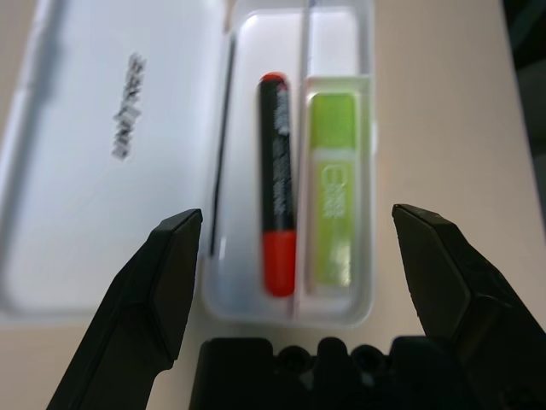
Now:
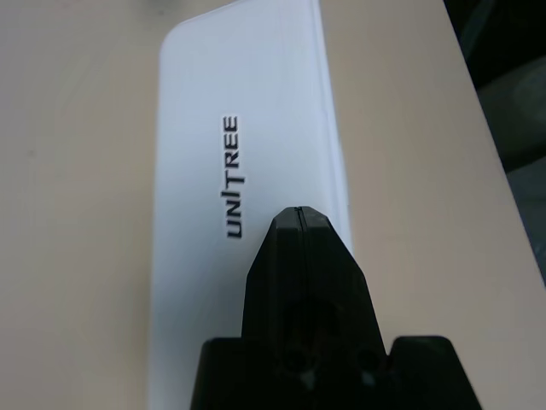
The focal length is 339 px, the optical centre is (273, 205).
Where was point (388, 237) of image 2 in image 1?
[416, 170]
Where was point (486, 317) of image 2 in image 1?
[494, 243]
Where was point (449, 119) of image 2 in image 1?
[485, 75]
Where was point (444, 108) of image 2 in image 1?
[482, 65]
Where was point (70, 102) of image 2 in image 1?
hidden
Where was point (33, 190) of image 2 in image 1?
hidden
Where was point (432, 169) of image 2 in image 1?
[464, 117]
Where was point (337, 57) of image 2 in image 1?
[390, 12]
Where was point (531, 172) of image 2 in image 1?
out of view
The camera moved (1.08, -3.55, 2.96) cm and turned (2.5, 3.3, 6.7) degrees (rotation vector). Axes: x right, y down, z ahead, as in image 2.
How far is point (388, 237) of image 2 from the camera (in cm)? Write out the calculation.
Match in image 1: (416, 170)
Lens distortion: small
With the camera's turn undone = (416, 170) rotated by (-2.5, -3.3, -6.7) degrees = (389, 171)
Shift in y = 171 − 237 = -66 px
Pixels from centre = 171 − 205 = -34 px
Depth = (focal length × move down − pixels from centre × move ahead) ÷ shift = (339 × (-3.55) − (-34) × 2.96) ÷ (-66) = (-1203.45 − (-100.64)) ÷ (-66) = -1102.81 ÷ (-66) = 16.7 cm
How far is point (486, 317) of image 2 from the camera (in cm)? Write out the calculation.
Match in image 1: (494, 243)
Lens distortion: small
With the camera's turn undone = (494, 243) rotated by (-2.5, -3.3, -6.7) degrees = (472, 232)
Shift in y = 232 − 317 = -85 px
Pixels from centre = 232 − 205 = 27 px
Depth = (focal length × move down − pixels from centre × move ahead) ÷ shift = (339 × (-3.55) − 27 × 2.96) ÷ (-85) = (-1203.45 − 79.92) ÷ (-85) = -1283.37 ÷ (-85) = 15.1 cm
